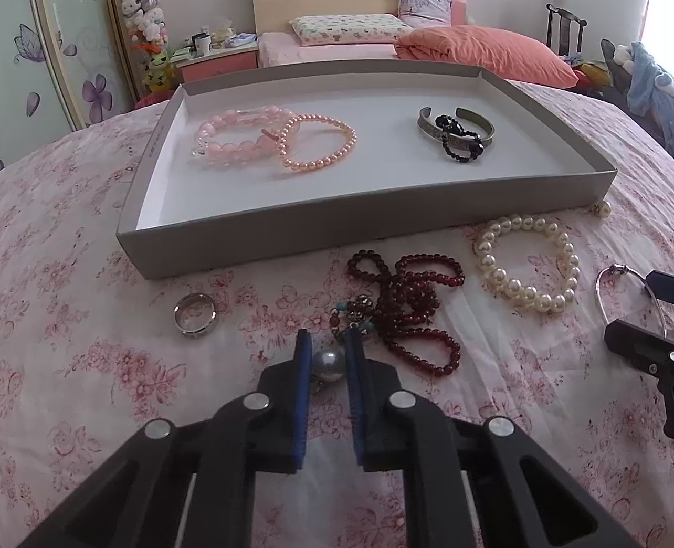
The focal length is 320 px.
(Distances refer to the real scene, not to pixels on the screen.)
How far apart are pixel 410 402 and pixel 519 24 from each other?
3.15 metres

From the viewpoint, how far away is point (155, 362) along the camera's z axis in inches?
4.79

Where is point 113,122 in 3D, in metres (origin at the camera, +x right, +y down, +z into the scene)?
(-0.261, -0.175, 0.279)

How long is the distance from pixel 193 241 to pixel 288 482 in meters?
0.11

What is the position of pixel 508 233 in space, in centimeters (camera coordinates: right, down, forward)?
(10.2, -2.3, 17.0)

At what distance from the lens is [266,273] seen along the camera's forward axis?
15.1 cm

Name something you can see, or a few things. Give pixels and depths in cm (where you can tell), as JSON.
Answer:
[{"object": "round grey pearl earring", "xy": [328, 366], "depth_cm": 12.0}, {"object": "pink floral table", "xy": [41, 391]}]

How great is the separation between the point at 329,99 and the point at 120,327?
0.25 meters

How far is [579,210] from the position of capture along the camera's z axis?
18.7 cm

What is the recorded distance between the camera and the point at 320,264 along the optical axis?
155 millimetres

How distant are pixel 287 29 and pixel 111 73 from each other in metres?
1.11

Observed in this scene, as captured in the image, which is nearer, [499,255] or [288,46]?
[499,255]

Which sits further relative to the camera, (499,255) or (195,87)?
(195,87)

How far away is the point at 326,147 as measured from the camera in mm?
216

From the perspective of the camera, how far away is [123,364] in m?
0.12

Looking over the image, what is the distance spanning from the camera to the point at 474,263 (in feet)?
0.51

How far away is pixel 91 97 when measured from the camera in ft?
3.48

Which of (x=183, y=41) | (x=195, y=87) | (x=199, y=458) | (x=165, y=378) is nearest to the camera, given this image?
(x=199, y=458)
